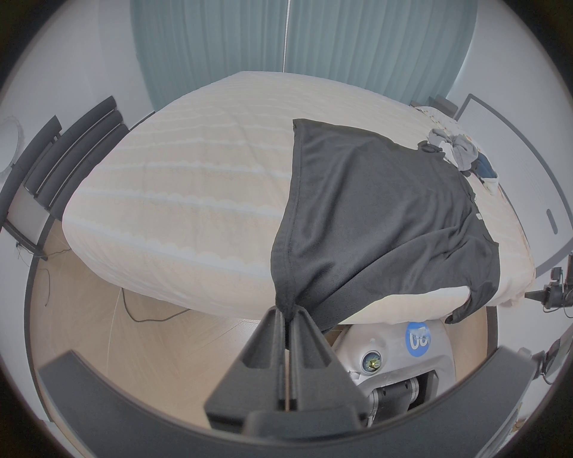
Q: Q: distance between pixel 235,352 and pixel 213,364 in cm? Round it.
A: 10 centimeters
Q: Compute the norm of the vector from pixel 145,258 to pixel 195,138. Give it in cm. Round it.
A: 27 centimeters
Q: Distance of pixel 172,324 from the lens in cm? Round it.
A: 44 centimeters
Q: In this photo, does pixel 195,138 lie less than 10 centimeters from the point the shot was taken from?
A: No
